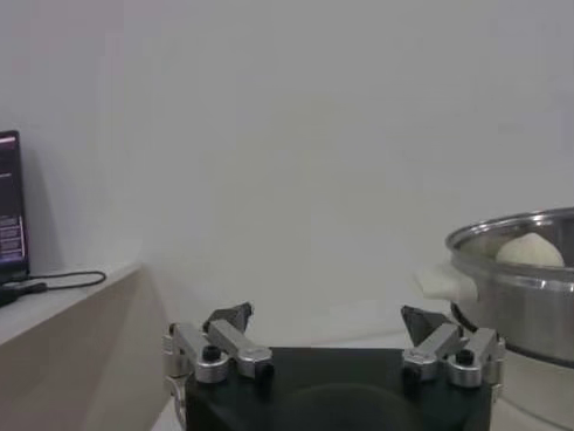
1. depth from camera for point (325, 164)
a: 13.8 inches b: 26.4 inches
b
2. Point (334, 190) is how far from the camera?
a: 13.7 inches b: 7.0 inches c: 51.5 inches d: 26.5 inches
d
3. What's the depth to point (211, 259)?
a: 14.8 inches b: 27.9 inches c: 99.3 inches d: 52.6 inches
b
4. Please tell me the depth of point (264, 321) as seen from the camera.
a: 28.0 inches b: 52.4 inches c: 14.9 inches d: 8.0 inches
a
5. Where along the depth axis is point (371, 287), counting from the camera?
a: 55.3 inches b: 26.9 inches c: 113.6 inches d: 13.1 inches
b
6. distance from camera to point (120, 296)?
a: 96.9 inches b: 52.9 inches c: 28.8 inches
c
